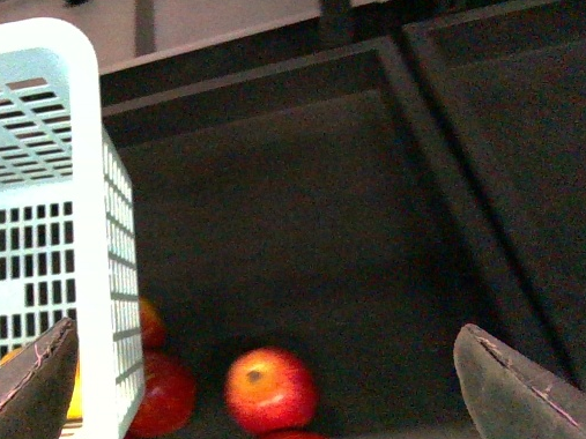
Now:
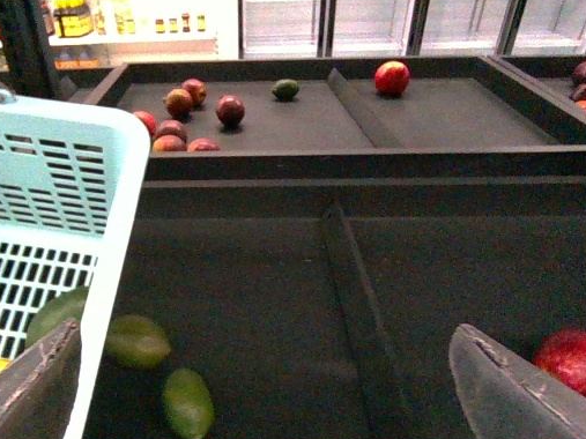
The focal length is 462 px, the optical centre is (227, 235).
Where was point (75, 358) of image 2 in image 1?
on the gripper
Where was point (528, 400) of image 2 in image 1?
on the gripper
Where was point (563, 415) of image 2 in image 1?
on the gripper
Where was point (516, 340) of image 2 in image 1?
out of view
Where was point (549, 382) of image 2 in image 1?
on the gripper
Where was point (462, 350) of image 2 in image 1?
on the gripper
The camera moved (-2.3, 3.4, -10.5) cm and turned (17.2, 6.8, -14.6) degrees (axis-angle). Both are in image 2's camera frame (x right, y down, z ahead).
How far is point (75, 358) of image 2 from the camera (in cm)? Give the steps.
Match in image 1: it moves with the camera, so can't triangulate
Depth ≈ 9.6 cm
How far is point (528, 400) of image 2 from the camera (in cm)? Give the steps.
Match in image 1: it moves with the camera, so can't triangulate
Depth ≈ 7.7 cm
